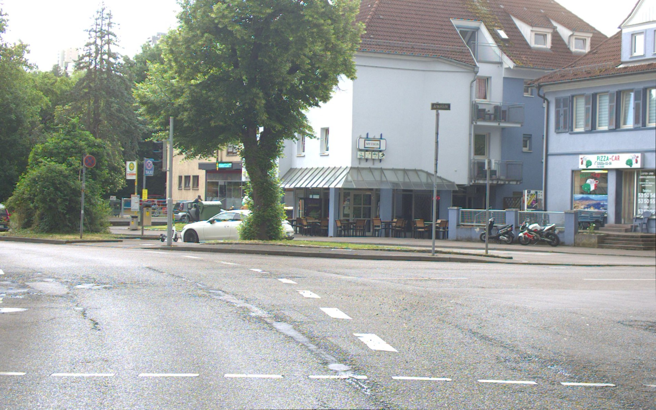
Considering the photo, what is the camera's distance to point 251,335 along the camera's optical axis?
500 inches

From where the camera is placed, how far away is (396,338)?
503 inches

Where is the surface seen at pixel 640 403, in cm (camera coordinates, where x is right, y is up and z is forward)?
(245, -157, 911)

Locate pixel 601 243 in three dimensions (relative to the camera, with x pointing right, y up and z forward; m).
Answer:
(11.08, -1.72, 47.04)

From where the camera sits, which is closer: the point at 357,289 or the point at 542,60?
the point at 357,289

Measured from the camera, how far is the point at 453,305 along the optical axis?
17.4 meters

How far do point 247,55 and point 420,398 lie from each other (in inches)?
1214

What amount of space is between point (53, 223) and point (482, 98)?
23.6 metres

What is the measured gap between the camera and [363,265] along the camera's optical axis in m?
27.8

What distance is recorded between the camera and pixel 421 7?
2369 inches

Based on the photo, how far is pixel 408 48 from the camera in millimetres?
56725

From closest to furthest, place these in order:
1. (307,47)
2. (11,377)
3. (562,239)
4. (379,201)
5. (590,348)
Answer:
(11,377)
(590,348)
(307,47)
(562,239)
(379,201)

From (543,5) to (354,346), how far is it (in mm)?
55454

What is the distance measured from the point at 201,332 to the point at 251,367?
2.80m

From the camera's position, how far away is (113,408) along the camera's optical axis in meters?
8.26

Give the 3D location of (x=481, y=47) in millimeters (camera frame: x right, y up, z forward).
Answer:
(7869, 7672, 58955)

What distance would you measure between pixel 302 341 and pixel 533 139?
49372mm

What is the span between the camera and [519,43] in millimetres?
60859

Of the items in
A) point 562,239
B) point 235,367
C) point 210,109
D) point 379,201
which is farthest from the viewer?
point 379,201

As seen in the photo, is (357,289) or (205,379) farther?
(357,289)

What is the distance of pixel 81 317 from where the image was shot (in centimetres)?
1446

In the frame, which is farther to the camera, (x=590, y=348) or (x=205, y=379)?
(x=590, y=348)

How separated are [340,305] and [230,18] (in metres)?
17.3
